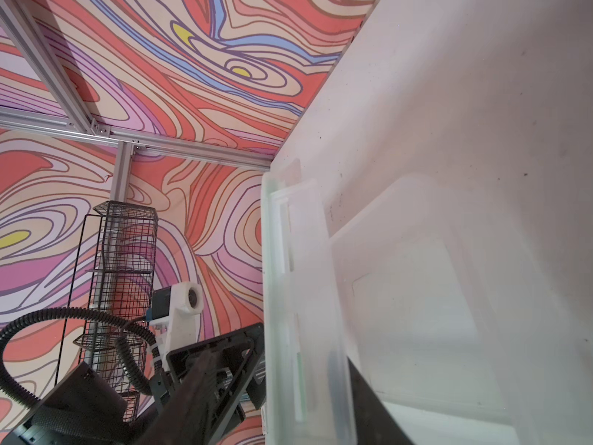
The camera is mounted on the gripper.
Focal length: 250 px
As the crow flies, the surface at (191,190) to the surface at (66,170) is 11.1 inches.
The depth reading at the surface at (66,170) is 20.9 inches.
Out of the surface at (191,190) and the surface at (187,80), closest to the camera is the surface at (187,80).
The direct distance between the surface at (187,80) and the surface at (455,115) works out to 17.8 inches.
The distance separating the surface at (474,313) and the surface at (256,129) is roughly 21.4 inches.
